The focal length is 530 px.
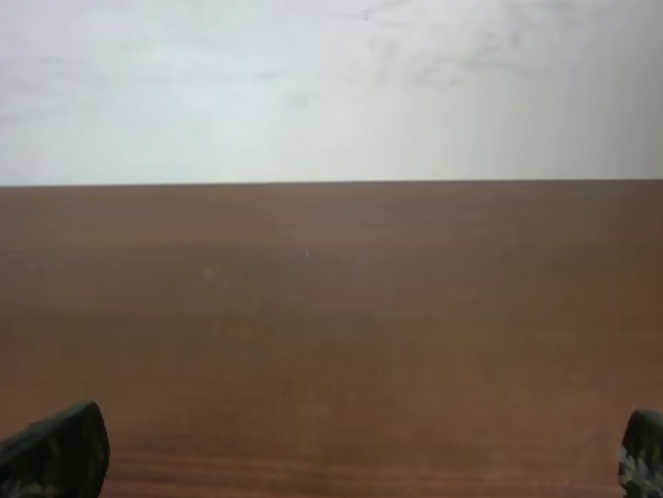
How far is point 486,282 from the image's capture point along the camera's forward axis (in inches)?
17.03

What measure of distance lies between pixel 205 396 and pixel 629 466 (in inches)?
11.41

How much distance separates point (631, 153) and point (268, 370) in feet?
1.59

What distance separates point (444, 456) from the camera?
0.945ft

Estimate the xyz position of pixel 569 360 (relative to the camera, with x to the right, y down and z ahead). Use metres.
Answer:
(0.161, 0.075, 0.345)

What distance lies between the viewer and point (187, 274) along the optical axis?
1.543 ft

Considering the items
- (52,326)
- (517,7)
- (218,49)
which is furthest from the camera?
(218,49)

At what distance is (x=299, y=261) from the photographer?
479mm

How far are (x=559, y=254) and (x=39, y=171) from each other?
1.955ft

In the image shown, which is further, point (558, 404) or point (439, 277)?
point (439, 277)

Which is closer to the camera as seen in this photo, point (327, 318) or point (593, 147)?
point (327, 318)

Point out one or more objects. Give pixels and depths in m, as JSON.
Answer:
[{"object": "wall", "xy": [338, 54], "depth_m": 0.557}]

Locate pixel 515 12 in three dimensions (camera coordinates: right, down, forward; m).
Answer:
(0.187, -0.240, 0.520)

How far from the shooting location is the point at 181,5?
547 millimetres

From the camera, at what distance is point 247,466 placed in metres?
0.29

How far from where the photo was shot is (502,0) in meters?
0.52

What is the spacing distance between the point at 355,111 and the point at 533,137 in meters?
0.20

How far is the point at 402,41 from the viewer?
54.4 cm
